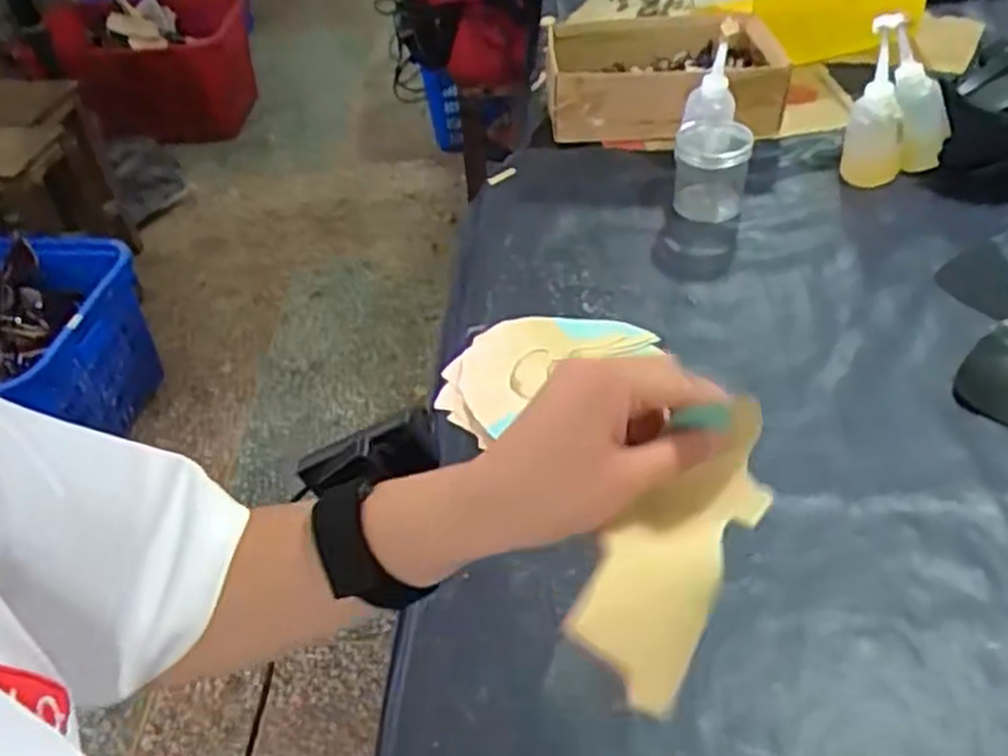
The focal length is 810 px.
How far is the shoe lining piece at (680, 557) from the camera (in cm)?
34.0
